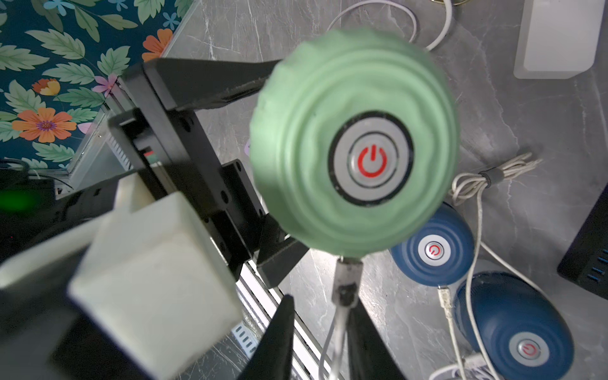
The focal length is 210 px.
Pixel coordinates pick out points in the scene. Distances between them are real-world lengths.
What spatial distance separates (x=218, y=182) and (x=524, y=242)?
382 mm

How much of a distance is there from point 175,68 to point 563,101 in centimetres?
42.1

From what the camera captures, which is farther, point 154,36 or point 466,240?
point 154,36

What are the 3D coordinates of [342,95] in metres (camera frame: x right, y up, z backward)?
(0.009, 0.025, -0.065)

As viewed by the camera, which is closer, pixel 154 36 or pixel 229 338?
pixel 229 338

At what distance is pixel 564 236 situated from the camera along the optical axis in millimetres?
273

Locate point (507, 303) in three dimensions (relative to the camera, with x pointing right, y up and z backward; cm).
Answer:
(18.8, -10.8, -20.6)

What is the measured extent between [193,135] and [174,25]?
56.9 cm

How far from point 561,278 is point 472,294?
15.2cm

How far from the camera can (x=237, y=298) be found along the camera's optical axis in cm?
6.1

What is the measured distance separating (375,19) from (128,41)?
20.62 inches

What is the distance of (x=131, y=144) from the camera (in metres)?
0.100

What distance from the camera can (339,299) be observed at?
77 millimetres

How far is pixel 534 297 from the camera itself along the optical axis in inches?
8.10

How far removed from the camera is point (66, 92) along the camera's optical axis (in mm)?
458

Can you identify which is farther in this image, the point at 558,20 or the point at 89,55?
the point at 89,55

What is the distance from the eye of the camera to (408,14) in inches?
12.54

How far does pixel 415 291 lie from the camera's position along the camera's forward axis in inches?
12.83

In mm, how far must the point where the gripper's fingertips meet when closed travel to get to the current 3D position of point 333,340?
338

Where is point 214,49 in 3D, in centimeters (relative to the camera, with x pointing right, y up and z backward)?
(-19.7, 25.1, -42.1)

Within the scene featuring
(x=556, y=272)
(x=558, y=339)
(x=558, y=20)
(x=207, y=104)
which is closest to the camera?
(x=207, y=104)

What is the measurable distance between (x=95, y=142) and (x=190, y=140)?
2.124ft

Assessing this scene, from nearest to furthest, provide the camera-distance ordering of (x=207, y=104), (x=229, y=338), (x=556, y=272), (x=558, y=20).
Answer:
(x=207, y=104), (x=558, y=20), (x=556, y=272), (x=229, y=338)

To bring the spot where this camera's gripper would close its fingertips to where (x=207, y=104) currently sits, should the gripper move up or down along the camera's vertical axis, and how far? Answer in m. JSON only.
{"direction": "up", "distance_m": 0.089}

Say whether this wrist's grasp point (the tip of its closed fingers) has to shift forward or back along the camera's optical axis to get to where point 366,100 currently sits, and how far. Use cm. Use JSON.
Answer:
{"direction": "back", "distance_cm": 2.9}

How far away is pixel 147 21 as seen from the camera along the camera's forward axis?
46.2 cm

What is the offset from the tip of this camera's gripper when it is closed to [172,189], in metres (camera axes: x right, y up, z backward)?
(-0.076, 0.048, -0.018)
